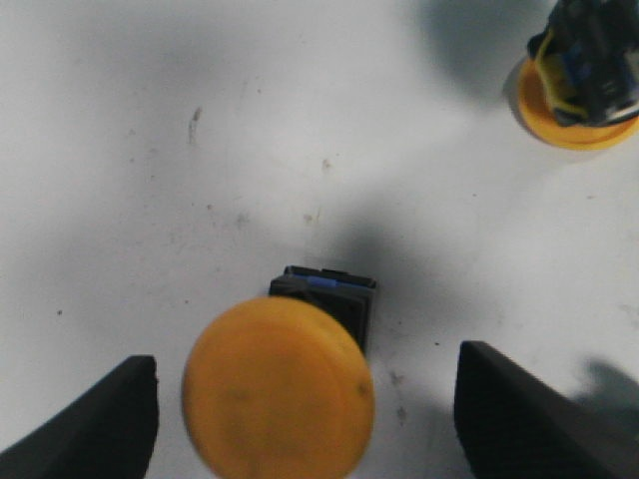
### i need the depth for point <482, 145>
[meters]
0.176 metres

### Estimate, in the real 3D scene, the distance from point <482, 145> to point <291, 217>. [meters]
0.075 metres

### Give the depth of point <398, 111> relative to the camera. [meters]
0.182 metres

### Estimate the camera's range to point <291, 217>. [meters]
0.190 metres

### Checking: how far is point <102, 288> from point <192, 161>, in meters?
0.066 metres

